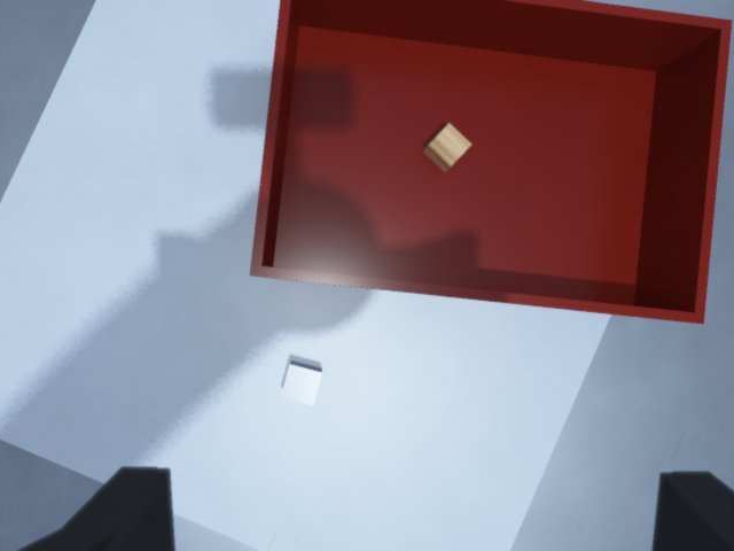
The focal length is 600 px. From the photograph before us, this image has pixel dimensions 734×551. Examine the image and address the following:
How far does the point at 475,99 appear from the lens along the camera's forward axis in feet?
1.286

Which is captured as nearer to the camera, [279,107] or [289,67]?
[279,107]

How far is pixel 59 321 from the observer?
375 mm

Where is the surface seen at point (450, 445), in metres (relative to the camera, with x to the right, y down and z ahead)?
(0.054, 0.111, 0.390)

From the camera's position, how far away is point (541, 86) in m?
0.395

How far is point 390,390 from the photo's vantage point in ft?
1.274

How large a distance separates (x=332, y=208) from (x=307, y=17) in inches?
4.66

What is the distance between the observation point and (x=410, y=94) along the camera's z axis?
0.389 metres

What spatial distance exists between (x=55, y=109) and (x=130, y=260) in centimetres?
10.6

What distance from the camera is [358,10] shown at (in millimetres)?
356

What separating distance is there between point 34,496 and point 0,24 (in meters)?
0.300

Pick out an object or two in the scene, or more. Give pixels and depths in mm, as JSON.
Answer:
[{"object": "cube", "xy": [302, 382], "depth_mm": 364}, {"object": "bin", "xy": [539, 168], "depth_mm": 394}]

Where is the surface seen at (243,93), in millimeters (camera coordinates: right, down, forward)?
(-79, -117, 385)

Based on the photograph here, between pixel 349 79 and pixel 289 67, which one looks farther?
pixel 349 79

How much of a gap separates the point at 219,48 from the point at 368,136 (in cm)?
11.1

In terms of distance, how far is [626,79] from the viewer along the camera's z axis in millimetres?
399

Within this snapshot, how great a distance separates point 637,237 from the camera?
398mm
